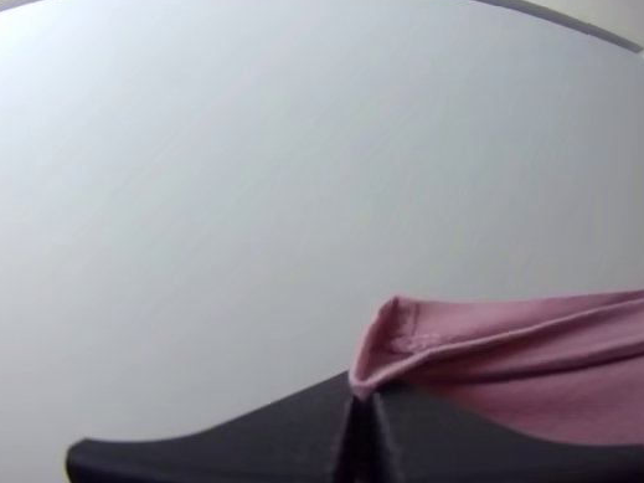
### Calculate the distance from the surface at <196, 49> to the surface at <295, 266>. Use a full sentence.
Measured point to point, the surface at <196, 49> and the surface at <295, 266> are 32.2 centimeters apart.

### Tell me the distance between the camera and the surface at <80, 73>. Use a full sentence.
The distance between the lens and the surface at <80, 73> is 49.2 centimeters.

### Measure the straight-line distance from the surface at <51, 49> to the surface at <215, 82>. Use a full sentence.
The estimated distance from the surface at <215, 82> to the surface at <51, 49> is 28.0 centimeters.

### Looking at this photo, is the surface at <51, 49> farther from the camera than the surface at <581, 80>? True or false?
false

